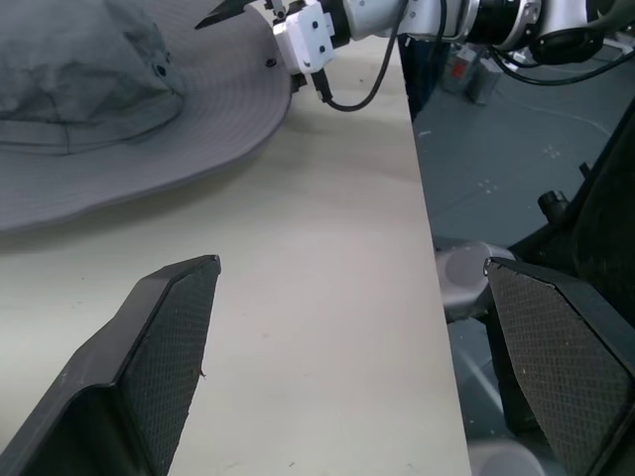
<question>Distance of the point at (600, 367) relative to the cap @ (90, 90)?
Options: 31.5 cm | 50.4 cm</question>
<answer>31.5 cm</answer>
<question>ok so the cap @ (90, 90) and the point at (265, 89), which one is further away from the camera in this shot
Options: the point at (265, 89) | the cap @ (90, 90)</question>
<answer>the point at (265, 89)</answer>
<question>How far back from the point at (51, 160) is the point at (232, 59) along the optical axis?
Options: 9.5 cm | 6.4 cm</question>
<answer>9.5 cm</answer>
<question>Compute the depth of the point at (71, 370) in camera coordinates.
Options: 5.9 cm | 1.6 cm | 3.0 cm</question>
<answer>5.9 cm</answer>
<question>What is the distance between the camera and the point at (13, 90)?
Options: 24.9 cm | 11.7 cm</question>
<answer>24.9 cm</answer>
